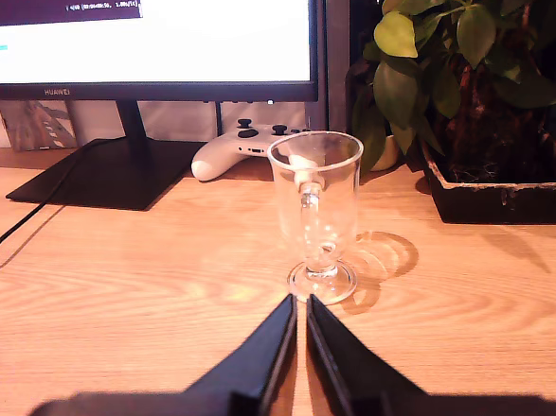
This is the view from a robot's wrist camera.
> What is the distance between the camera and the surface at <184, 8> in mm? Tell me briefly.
The surface at <184, 8> sits about 425 millimeters away.
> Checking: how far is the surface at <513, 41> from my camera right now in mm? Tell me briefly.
The surface at <513, 41> sits about 375 millimeters away.
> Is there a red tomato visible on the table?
No, there is no red tomato visible on the table.
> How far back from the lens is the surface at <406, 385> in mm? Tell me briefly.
About 80 millimeters.
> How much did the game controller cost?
The price of the game controller cannot be determined from the photo.
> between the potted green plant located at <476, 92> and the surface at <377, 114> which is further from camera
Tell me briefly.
My answer is the surface at <377, 114>.
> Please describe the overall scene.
A clear, footed glass cup stands on a light wooden surface in front of a pair of dark gripper fingers. Behind it are a black monitor with a lit screen, a white game controller, and a leafy green plant in a dark container.
